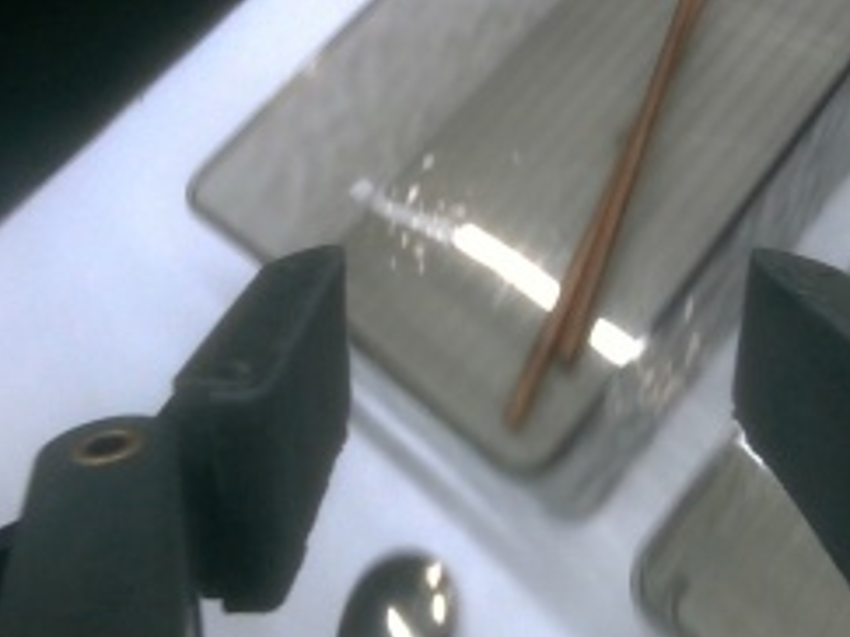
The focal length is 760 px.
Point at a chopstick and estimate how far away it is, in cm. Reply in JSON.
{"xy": [561, 337], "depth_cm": 26.6}
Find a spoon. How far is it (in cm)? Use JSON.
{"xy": [397, 631], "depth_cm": 23.8}
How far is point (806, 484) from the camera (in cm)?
8.3
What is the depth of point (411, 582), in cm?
24.3
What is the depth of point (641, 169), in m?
0.293
